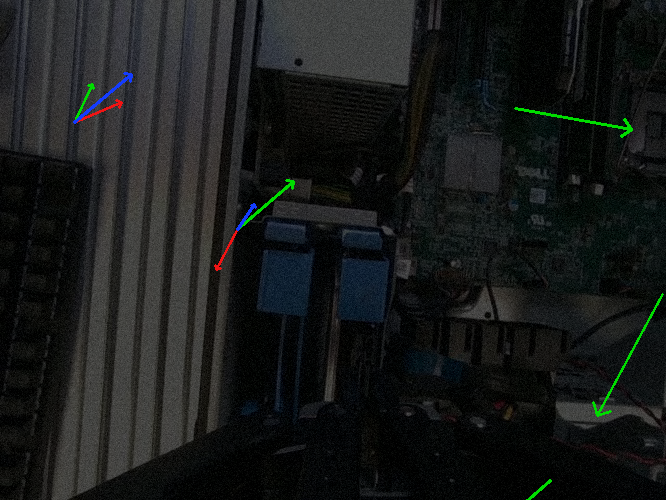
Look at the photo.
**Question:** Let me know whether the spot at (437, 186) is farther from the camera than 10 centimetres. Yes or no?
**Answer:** yes

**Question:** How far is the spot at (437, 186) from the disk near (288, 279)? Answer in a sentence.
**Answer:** As the crow flies, the spot at (437, 186) to the disk near (288, 279) is 18.8 centimetres.

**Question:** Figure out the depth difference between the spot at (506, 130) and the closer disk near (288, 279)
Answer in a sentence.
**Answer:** Along the viewing axis, the spot at (506, 130) lies beyond the disk near (288, 279) by 15.1 centimetres.

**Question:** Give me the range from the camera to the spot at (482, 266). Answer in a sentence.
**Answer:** The camera is separated from the spot at (482, 266) by 32.3 centimetres.

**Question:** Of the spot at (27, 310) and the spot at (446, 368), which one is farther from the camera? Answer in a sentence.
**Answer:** Checking the spot at (446, 368) against the spot at (27, 310), the farther from the camera turns out to be the spot at (27, 310).

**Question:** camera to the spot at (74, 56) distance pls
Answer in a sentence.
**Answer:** Looking through the camera, the spot at (74, 56) is about 31.9 centimetres away.

